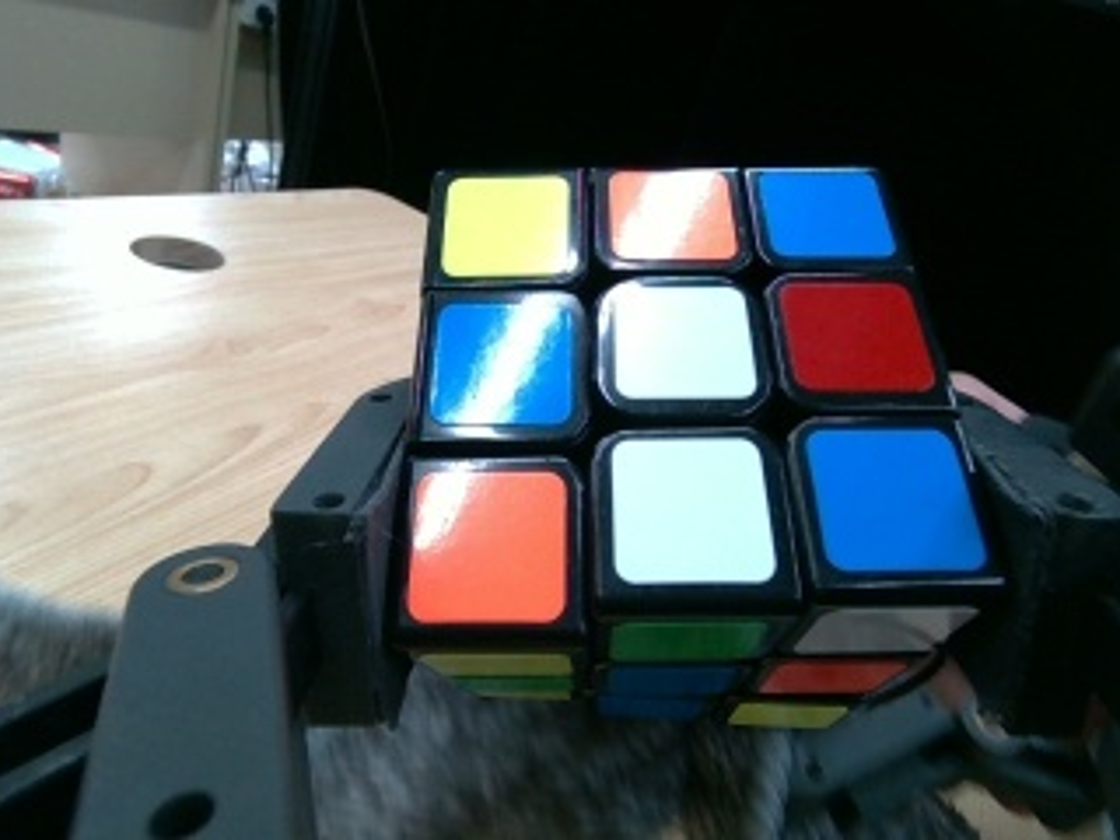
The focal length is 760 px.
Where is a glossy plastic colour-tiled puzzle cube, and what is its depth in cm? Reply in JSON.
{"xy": [694, 551], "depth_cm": 7.6}
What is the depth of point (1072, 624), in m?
0.07
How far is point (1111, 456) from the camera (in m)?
0.16
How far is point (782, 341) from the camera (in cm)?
8.8
